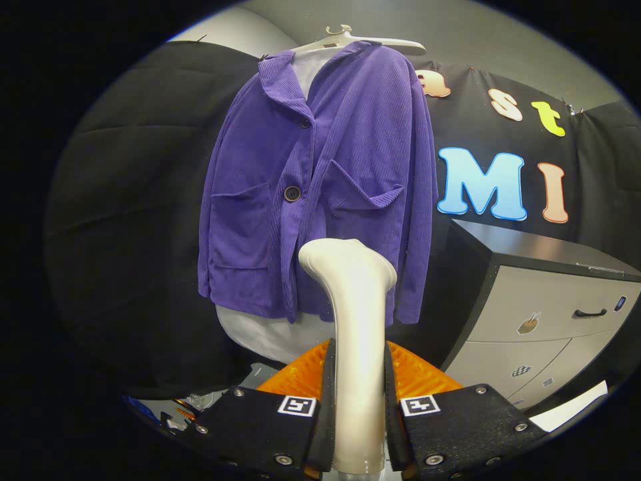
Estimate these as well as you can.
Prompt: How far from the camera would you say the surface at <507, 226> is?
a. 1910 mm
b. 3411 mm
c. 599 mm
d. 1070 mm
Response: c

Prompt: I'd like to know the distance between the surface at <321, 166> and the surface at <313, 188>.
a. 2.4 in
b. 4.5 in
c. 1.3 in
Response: c

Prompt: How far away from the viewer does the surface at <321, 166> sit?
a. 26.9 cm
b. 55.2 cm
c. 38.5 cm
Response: a

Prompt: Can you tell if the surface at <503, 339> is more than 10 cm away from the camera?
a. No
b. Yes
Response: b

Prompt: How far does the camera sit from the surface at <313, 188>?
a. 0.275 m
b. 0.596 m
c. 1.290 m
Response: a

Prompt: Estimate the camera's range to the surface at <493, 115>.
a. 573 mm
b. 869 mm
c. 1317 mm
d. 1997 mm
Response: a

